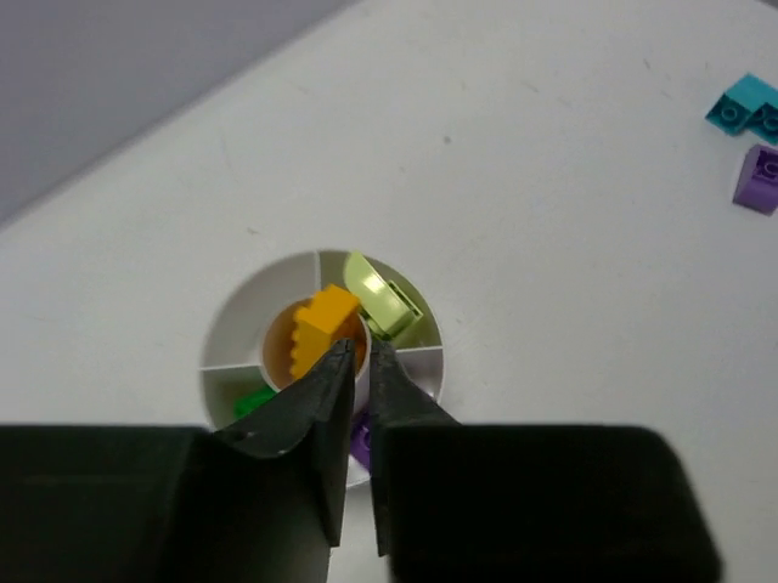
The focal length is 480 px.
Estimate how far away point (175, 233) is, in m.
0.433
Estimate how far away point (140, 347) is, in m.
0.391
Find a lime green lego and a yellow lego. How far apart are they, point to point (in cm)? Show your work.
Lime green lego: at (390, 310), depth ≈ 26.6 cm
Yellow lego: at (328, 321), depth ≈ 24.4 cm
Gap across the image ≈ 3.3 cm
Depth gap = 26.6 - 24.4 = 2.2 cm
Total distance = √(gap across the image² + depth gap²) = √(3.3² + 2.2²) = 4.0 cm
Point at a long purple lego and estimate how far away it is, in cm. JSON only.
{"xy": [757, 185], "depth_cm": 40.7}
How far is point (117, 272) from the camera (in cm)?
42.0
